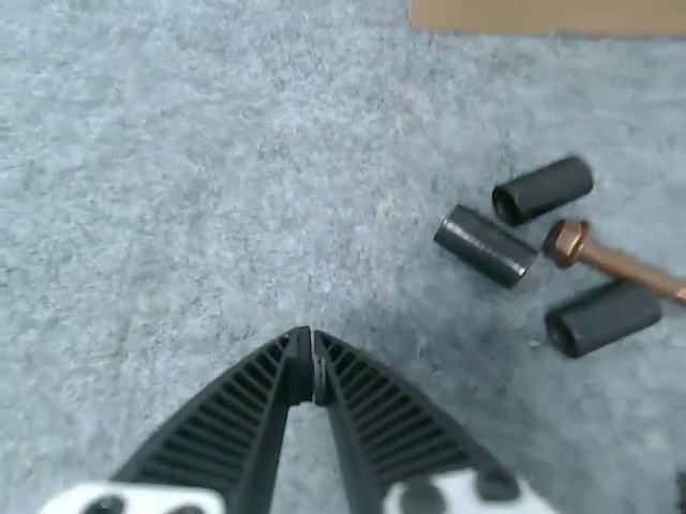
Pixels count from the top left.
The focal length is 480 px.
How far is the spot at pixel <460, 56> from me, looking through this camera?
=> Depth: 8.9 in.
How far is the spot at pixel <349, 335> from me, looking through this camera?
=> Depth: 7.0 in.
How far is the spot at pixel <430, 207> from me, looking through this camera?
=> Depth: 7.8 in.
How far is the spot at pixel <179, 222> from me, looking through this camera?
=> Depth: 7.7 in.
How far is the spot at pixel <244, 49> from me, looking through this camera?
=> Depth: 9.0 in.
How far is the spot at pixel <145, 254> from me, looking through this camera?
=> Depth: 7.5 in.
